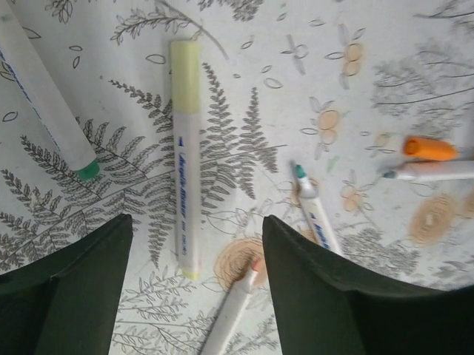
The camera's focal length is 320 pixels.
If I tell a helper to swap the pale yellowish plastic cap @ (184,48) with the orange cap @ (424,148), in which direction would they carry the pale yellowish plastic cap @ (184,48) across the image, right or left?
Right.
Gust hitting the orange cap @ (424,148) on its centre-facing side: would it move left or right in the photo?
Right.
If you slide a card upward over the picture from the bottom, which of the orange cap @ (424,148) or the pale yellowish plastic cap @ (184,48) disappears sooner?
The orange cap.
